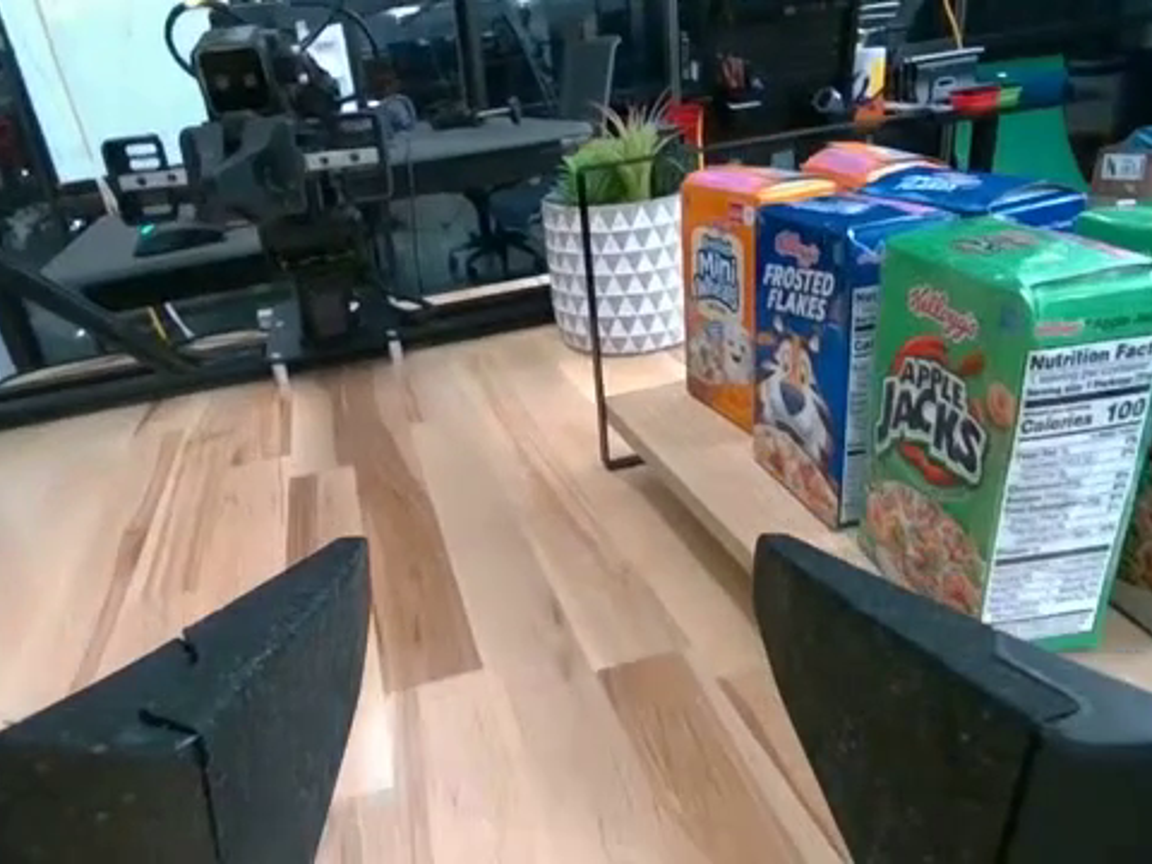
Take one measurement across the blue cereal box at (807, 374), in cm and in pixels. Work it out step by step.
True span ≈ 12.6 cm
Opposite edges: (776, 477), (861, 197)
Span in pixels = sqrt((861 - 776)^2 + (477 - 197)^2) = 293 px
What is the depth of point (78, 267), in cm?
104.7
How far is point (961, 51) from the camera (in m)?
2.277
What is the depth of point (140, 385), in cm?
72.0
